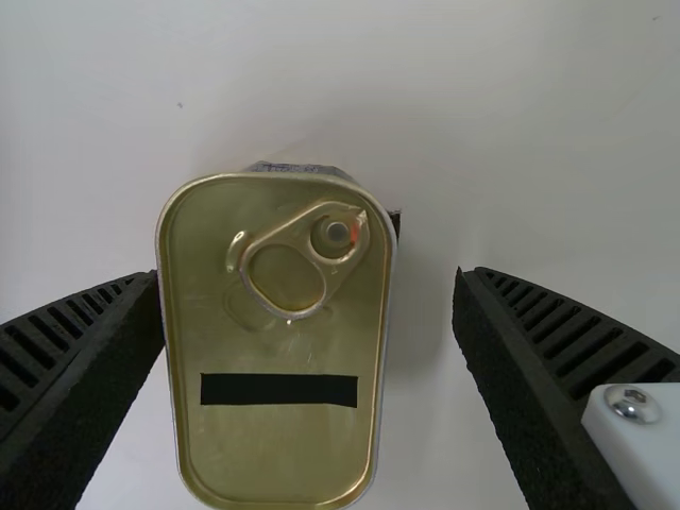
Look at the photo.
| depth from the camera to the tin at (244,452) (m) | 0.12 |
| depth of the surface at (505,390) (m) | 0.08 |
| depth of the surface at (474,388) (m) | 0.17 |
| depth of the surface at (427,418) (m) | 0.17 |
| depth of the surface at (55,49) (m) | 0.13 |
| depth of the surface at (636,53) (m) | 0.13 |
